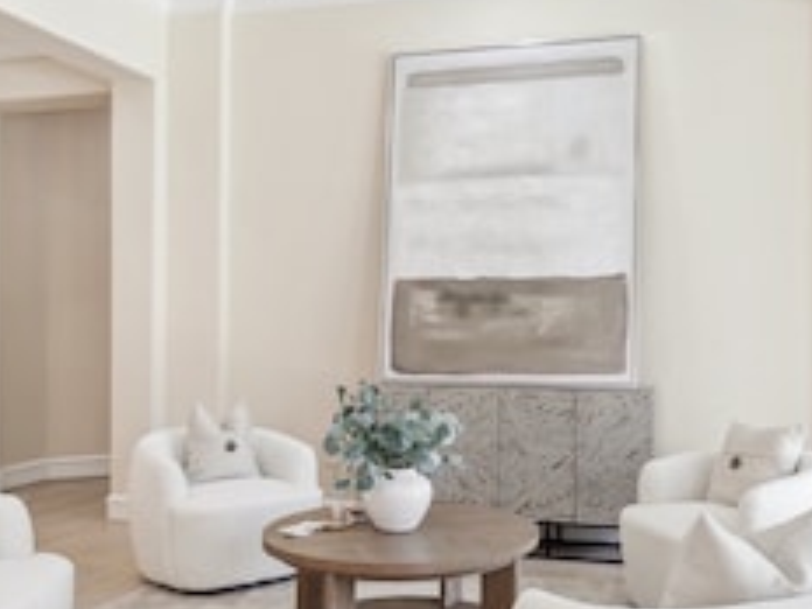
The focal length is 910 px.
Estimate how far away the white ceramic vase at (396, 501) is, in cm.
313.3
